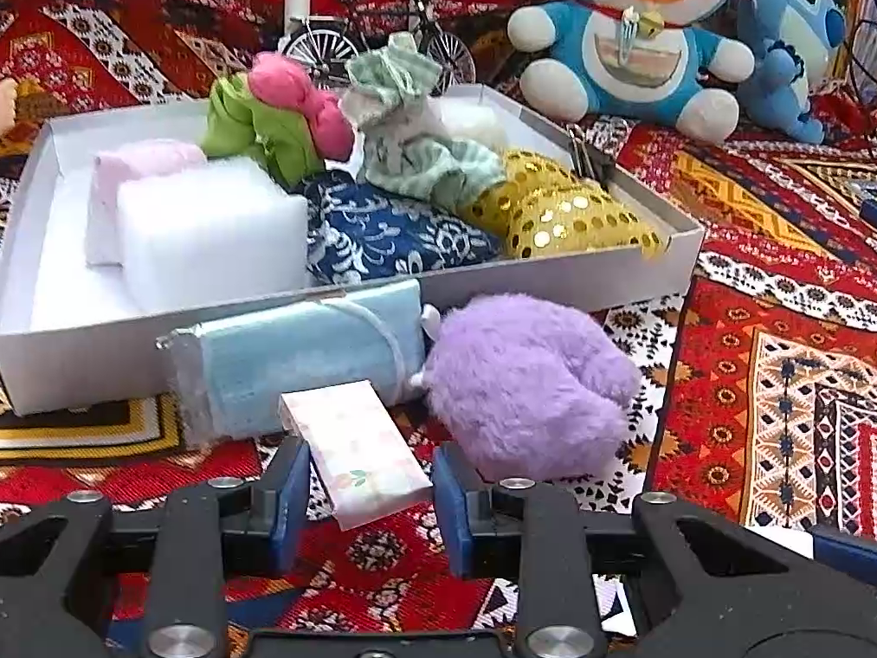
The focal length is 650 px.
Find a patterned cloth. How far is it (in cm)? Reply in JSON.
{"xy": [856, 376], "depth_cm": 24.0}
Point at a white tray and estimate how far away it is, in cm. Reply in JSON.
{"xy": [33, 351], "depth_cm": 18.7}
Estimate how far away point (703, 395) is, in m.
0.229
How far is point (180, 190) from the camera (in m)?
0.241
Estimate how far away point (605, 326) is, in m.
0.263
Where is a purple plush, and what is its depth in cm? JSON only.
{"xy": [525, 390], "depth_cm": 18.5}
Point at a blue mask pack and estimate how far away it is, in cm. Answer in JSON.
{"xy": [302, 354], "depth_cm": 20.2}
